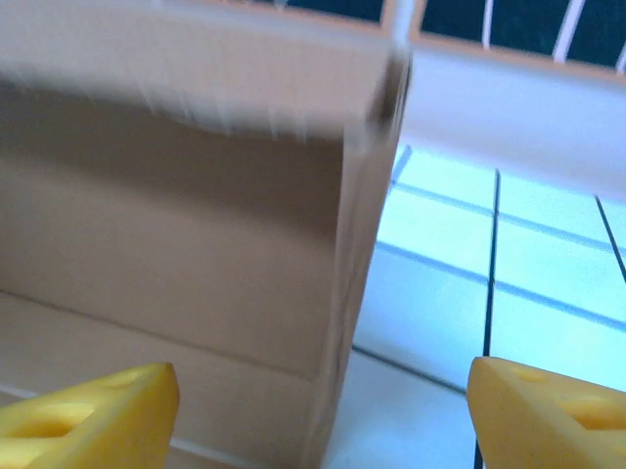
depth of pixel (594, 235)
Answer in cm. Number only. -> 33.9
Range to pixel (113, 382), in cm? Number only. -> 7.9
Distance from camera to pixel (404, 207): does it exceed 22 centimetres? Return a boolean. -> True
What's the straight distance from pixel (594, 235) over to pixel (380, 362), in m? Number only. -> 0.258
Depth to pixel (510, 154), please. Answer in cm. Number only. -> 44.3
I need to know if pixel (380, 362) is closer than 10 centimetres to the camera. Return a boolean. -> False
